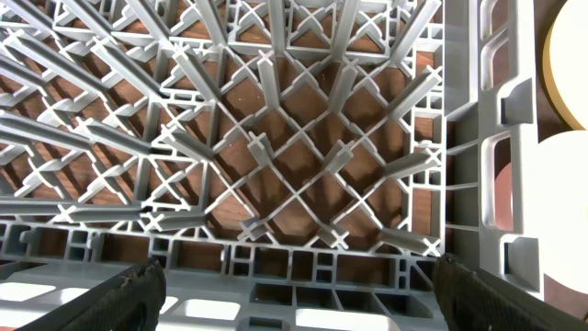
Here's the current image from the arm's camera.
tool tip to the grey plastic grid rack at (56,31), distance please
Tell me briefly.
approx 32.6 centimeters
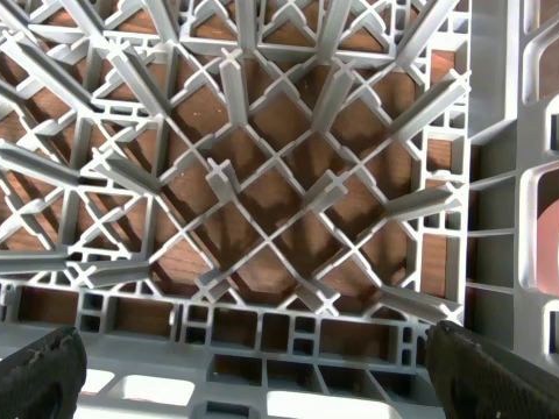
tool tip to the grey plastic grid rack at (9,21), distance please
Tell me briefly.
approx 27.8 centimeters
